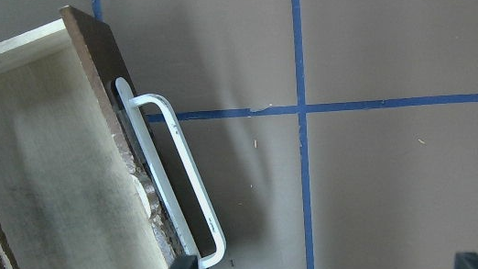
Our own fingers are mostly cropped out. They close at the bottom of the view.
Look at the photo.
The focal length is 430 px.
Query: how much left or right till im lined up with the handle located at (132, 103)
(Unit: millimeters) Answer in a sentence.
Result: Centering the tool tip on the handle located at (132, 103) calls for a sideways translation of 154 millimeters left.
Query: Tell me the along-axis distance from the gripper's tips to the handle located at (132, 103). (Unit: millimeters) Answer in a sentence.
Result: The handle located at (132, 103) lies ahead of the gripper tips, along the gripper axis, by 214 millimeters.
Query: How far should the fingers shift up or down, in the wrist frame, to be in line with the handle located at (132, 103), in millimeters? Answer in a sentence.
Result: The gripper's vertical error to the handle located at (132, 103), expressed in its own frame, is 44 millimeters up.
